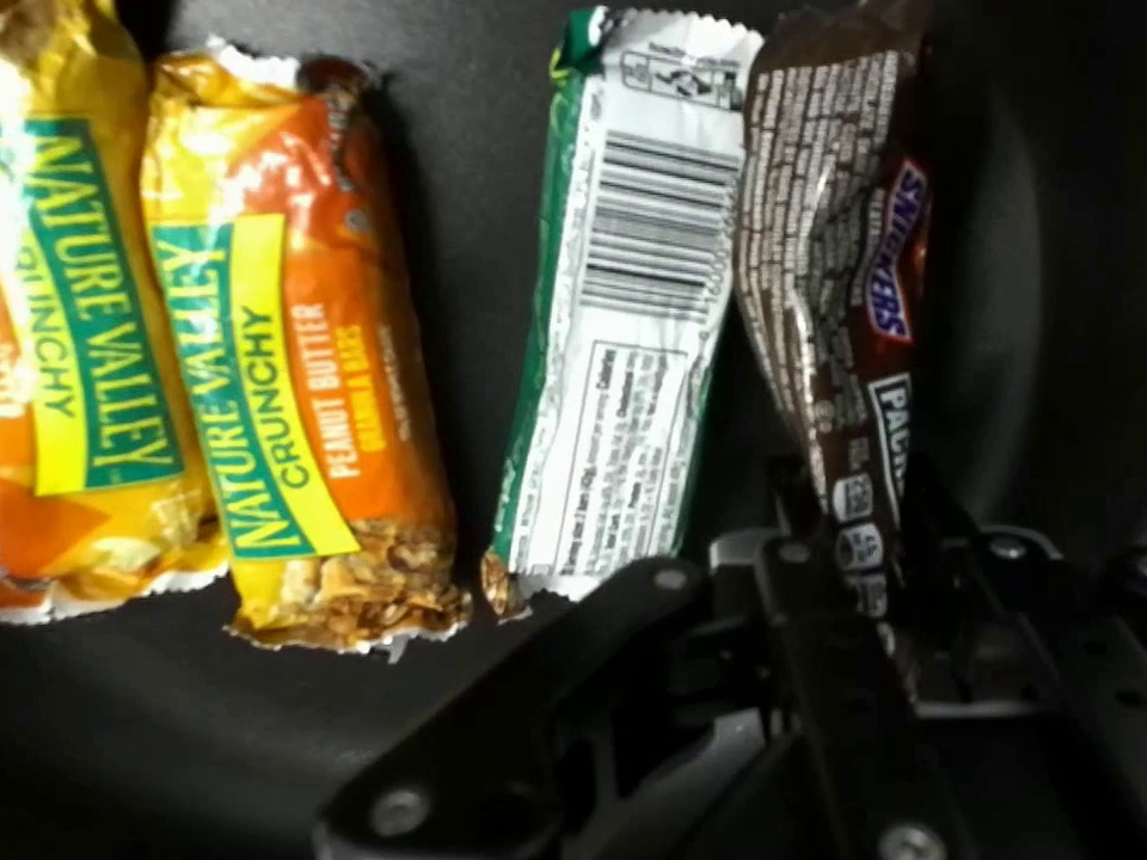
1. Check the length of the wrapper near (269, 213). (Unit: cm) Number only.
12
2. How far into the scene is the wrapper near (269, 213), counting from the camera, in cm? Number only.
15
